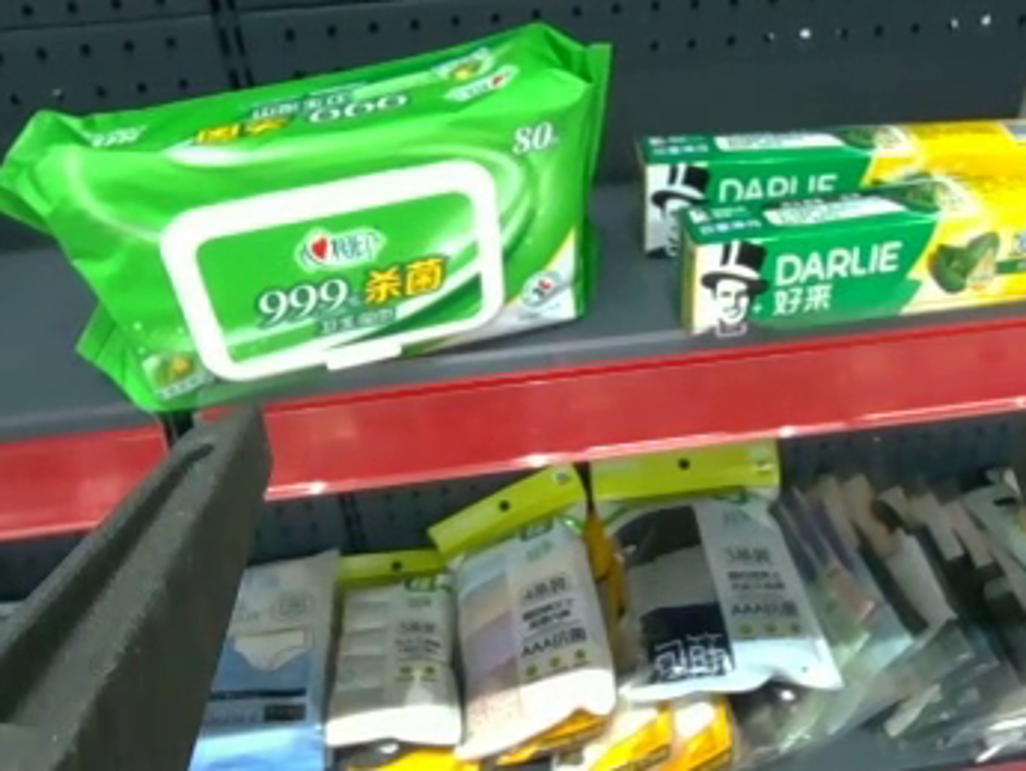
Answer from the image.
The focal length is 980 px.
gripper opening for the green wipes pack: 4.2 in
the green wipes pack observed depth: 13.4 in
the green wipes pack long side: 7.4 in
